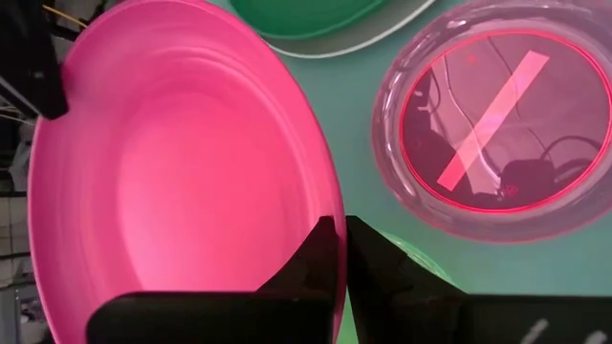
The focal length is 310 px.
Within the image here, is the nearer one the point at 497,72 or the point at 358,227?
the point at 358,227

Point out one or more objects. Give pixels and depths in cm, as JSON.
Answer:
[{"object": "small pink plate", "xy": [497, 124], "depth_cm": 20.1}]

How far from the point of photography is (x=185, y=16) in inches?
4.96

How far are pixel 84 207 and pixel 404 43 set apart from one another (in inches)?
9.68

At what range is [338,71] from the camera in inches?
10.63

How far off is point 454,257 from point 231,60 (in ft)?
0.63

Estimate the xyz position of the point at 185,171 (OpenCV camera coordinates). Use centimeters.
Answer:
(-6.2, -0.2, 15.5)

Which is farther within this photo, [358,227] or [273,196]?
[273,196]

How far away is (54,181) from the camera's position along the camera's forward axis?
0.18 m

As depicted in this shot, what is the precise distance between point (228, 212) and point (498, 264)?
0.575ft

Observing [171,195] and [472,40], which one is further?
[472,40]

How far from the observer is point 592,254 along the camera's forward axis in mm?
174

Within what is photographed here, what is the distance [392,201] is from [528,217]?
0.287 feet

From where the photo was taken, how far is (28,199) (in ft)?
0.58

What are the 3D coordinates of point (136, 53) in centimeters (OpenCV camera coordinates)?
(-8.3, -5.8, 14.7)

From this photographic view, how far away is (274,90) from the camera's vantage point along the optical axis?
0.379 feet

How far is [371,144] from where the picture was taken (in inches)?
9.87

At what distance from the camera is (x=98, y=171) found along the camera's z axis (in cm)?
18.0
